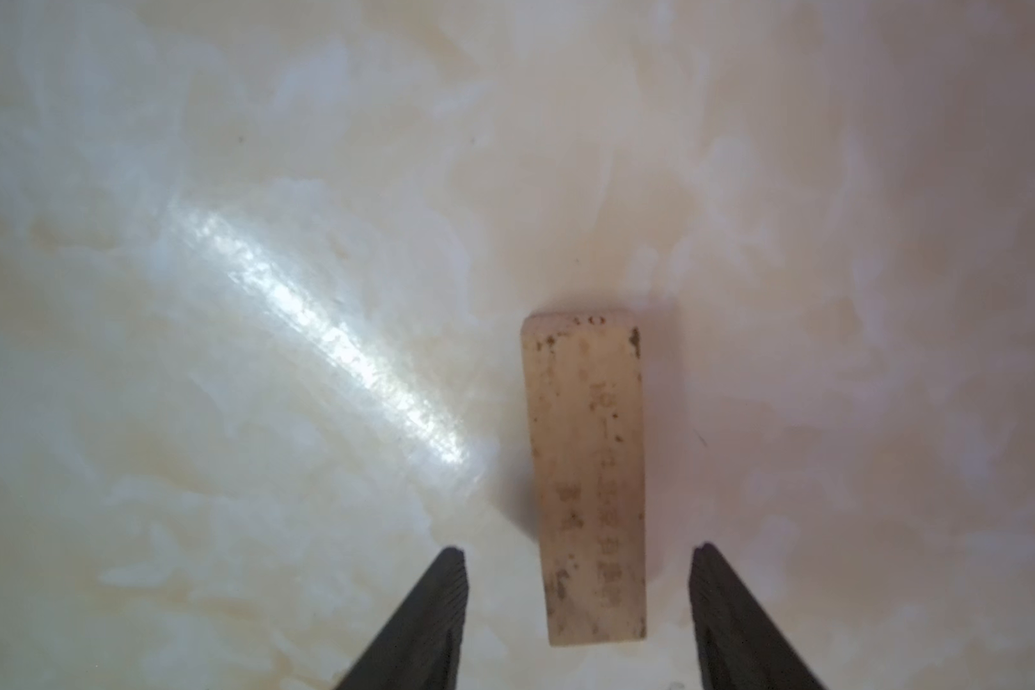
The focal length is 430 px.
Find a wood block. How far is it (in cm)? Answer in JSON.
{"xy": [578, 348], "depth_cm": 8.7}
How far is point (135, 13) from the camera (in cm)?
8.5
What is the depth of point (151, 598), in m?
0.119
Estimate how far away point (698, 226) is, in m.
0.096
